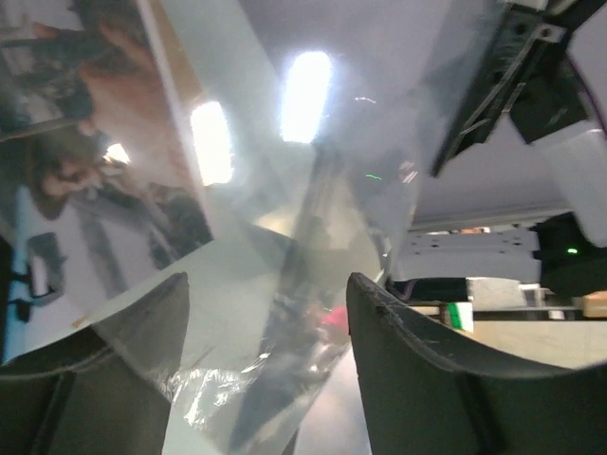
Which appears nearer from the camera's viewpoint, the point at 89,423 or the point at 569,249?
the point at 89,423

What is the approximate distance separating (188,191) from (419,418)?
0.422m

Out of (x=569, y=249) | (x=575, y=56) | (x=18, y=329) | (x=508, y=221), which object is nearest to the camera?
(x=18, y=329)

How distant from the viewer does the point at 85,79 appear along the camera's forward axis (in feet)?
1.165

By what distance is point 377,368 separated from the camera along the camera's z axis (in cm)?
10.3

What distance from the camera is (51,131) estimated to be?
0.320 metres

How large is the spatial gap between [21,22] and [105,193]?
0.151 m

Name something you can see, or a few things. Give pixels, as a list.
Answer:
- clear sheet (283, 284)

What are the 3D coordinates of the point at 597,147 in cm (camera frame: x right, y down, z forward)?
(28.3, -7.8, 41.5)

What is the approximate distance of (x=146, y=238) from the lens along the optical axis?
397 mm

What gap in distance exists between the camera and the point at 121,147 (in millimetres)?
384

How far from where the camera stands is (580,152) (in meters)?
0.421

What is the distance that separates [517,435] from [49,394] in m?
0.059

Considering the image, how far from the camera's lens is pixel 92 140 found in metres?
0.354

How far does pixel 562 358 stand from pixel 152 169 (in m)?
4.913

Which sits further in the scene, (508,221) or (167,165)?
(508,221)

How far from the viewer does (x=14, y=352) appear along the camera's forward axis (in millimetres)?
271

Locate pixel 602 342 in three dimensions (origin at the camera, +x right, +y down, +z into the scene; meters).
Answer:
(2.854, 1.105, 4.114)
